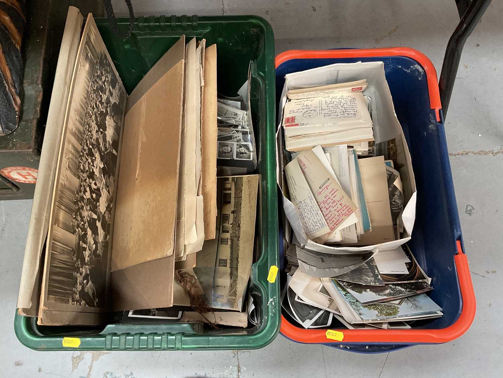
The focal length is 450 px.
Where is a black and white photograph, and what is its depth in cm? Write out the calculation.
Location: (86, 183)
Edges: (74, 310), (92, 19)
Apparent span = √((92 − 74)² + (310 − 19)²) = 292 px
True span ≈ 42.3 cm
Depth = focal length × true span / apparent span = 450 × 42.3 / 292 = 65.2 cm
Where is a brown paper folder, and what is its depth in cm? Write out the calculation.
Location: (148, 191)
Edges: (136, 308), (182, 38)
Apparent span = √((182 − 136)² + (308 − 38)²) = 274 px
True span ≈ 40.4 cm
Depth = focal length × true span / apparent span = 450 × 40.4 / 274 = 66.4 cm
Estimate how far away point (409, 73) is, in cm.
81.4
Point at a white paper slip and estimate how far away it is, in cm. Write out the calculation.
Location: (305, 204)
Edges: (288, 163), (322, 242)
Apparent span = √((322 − 288)² + (242 − 163)²) = 86 px
True span ≈ 14.4 cm
Depth = focal length × true span / apparent span = 450 × 14.4 / 86 = 75.3 cm
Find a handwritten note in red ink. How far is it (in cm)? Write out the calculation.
Location: (326, 190)
Edges: (302, 152), (344, 220)
Apparent span = √((344 − 302)² + (220 − 152)²) = 80 px
True span ≈ 13.1 cm
Depth = focal length × true span / apparent span = 450 × 13.1 / 80 = 73.7 cm
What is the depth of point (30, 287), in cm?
55.4
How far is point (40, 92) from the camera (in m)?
0.66
